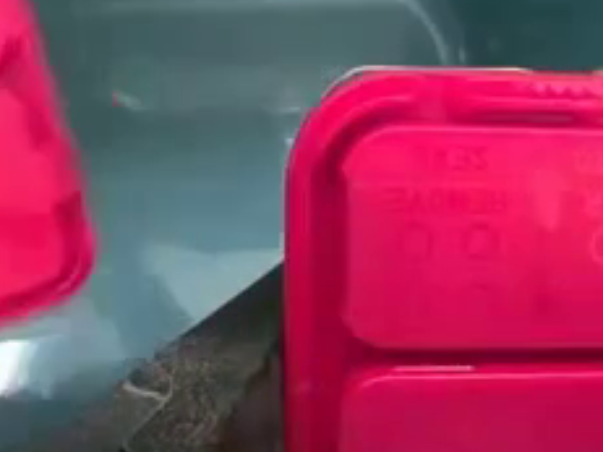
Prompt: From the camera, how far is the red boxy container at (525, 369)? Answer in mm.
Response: That's 83 mm.

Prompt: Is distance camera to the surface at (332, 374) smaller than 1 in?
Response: No.

